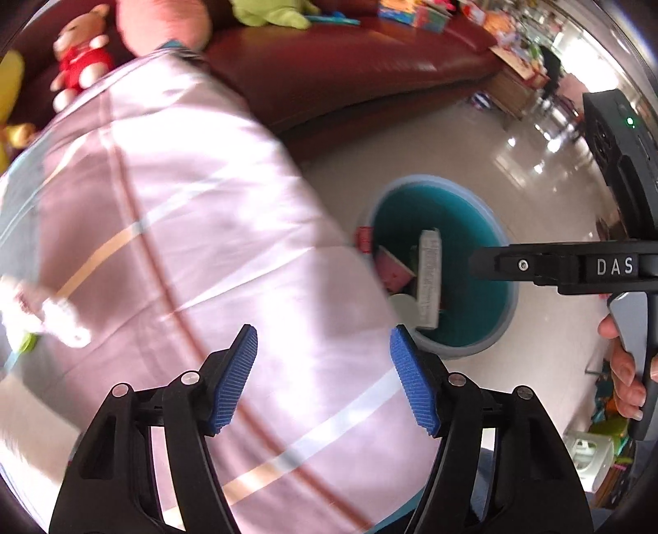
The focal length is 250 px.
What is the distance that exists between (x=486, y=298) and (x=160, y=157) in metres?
0.45

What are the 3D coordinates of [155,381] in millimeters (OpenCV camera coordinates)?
(-110, 76, 129)

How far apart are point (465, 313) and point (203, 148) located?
1.380 feet

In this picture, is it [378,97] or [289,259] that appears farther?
[378,97]

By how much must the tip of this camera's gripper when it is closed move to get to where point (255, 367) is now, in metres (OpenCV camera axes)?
(-0.040, 0.027, 0.013)

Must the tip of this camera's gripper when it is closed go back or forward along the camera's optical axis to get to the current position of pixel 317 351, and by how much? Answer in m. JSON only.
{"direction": "forward", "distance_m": 0.019}

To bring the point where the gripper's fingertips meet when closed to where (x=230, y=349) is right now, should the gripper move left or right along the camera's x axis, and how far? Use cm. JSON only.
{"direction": "left", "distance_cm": 3.5}

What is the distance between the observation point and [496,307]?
0.28 m

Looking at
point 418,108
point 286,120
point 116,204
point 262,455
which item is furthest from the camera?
point 418,108

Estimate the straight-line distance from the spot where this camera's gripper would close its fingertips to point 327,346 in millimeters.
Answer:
26

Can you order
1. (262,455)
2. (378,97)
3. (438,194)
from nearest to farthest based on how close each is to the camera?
(262,455), (438,194), (378,97)

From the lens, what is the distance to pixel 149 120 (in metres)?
0.19

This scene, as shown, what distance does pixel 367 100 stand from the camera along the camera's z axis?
1.929 feet

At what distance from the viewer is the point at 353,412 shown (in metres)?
0.14

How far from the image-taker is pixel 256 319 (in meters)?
0.15

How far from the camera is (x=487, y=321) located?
11.27 inches

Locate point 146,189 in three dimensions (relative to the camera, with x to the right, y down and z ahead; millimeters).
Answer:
(-157, -70, 180)

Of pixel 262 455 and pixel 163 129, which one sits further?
pixel 163 129

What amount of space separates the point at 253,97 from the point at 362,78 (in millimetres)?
300

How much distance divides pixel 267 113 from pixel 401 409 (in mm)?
503

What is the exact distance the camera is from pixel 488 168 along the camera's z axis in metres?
1.02

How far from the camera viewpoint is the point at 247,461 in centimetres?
12.0

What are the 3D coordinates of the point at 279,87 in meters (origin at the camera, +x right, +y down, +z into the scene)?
(-0.086, -0.365, 0.413)

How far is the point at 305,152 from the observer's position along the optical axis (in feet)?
2.13

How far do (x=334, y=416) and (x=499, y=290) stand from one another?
0.29 meters

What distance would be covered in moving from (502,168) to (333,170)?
3.317 feet
